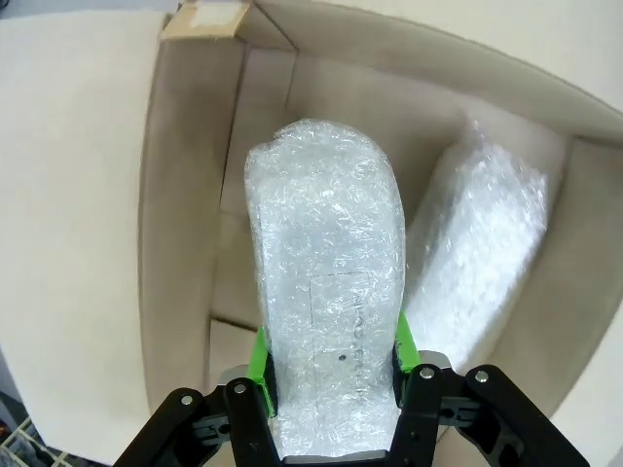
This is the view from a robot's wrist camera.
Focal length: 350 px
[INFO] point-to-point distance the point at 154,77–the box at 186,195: 8.2 cm
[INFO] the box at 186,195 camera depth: 20.2 cm
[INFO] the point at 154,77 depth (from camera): 13.5 cm
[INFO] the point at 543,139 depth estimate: 20.5 cm
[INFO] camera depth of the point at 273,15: 13.8 cm
